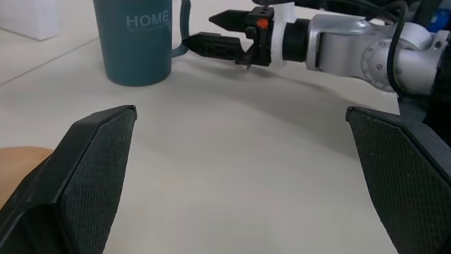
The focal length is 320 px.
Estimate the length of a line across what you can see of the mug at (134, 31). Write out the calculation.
Actual size ≈ 10.3 cm
Edges: (99, 38), (188, 22)
Size in the image = √((188 − 99)² + (38 − 22)²) = 90 px
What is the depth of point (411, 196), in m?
0.07
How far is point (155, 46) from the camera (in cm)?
33.0
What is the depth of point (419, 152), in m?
0.07
